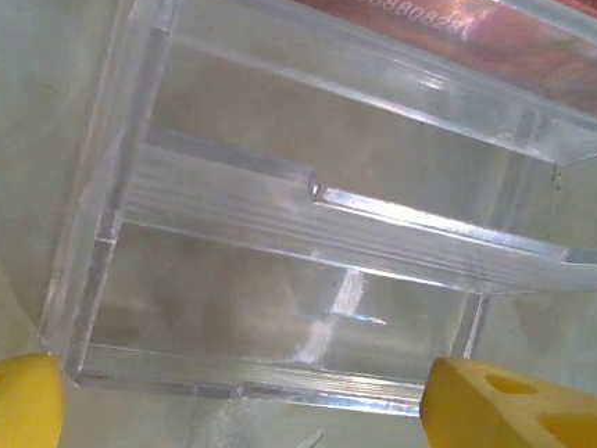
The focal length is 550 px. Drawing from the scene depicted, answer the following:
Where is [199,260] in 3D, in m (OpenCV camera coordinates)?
(-0.022, 0.008, 0.118)

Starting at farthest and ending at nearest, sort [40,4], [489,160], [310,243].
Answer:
[489,160] > [310,243] > [40,4]

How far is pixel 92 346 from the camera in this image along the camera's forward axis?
114 millimetres

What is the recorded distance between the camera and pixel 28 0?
0.10 metres

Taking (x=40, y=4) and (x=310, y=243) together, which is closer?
(x=40, y=4)

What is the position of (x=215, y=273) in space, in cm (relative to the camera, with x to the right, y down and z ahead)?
(-1.8, 1.1, 12.0)

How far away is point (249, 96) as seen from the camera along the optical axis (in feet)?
0.38

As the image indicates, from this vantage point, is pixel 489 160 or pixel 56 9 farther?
pixel 489 160

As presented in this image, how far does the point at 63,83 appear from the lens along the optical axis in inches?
3.96

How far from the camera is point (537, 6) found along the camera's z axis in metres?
0.08

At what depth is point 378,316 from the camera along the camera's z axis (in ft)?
0.46

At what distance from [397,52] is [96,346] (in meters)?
0.08

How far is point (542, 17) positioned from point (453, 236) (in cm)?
3.5

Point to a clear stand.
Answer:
(279,251)

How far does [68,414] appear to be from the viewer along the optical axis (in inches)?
4.53

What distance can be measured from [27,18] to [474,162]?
10.7cm

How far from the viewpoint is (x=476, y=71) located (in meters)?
0.10

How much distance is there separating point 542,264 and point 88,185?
87mm
